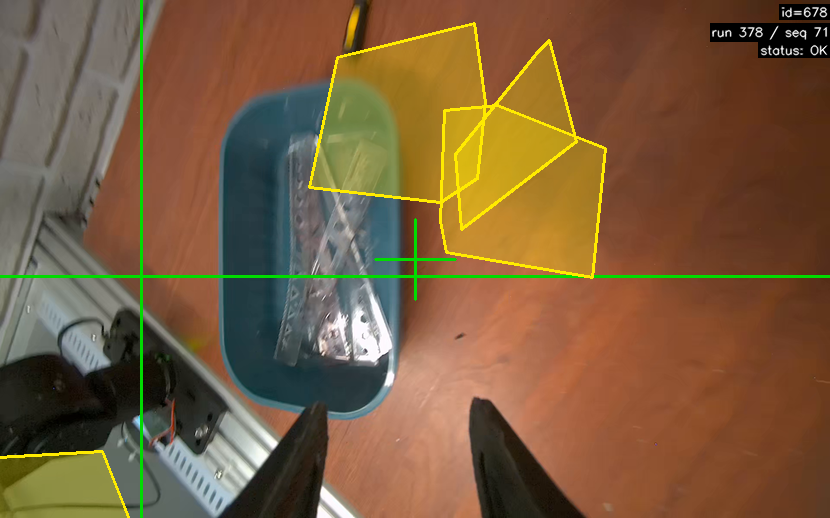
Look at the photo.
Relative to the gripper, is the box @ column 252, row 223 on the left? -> yes
